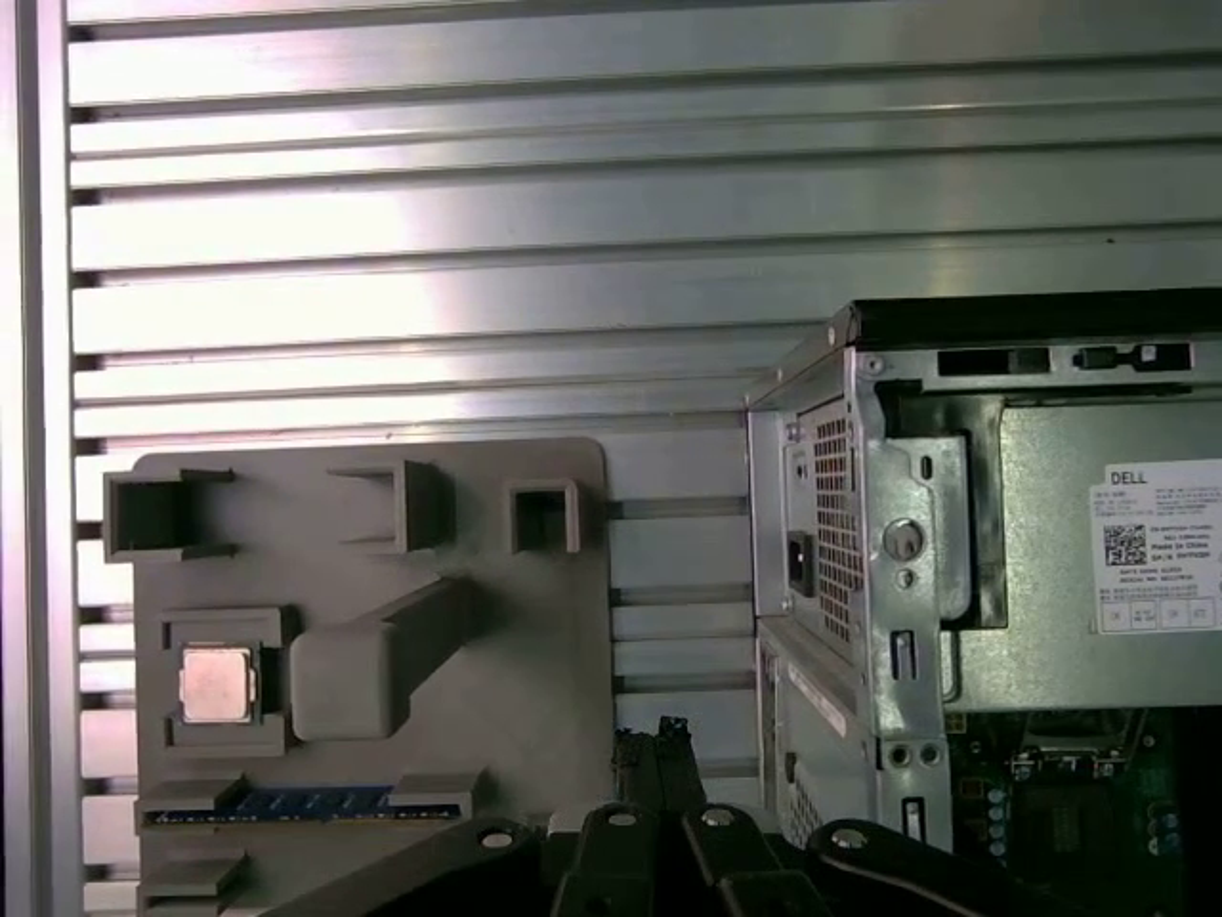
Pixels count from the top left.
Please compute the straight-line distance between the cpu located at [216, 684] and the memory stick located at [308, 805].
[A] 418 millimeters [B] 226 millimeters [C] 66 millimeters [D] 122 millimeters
[C]
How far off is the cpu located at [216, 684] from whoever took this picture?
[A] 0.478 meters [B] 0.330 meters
[B]
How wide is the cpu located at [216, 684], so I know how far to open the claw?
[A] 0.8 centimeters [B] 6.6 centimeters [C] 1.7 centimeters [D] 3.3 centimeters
[D]
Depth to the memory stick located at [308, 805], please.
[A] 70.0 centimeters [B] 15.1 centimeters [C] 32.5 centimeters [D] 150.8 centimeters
[C]
